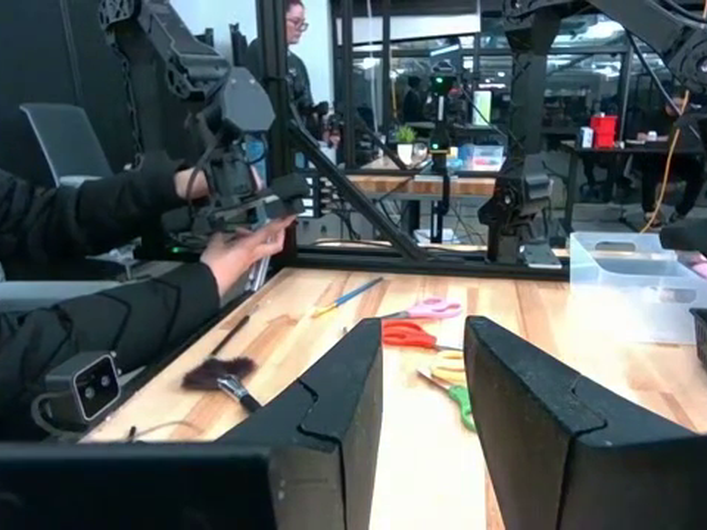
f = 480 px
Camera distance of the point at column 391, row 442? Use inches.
I'd say 15.1 inches.
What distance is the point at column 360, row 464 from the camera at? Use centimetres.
The depth is 7.3 centimetres.
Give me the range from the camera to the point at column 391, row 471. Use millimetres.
About 354 millimetres.
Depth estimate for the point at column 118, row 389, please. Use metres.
0.435 metres, roughly.
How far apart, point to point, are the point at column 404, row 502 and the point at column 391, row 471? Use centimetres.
Close to 3.0 centimetres.
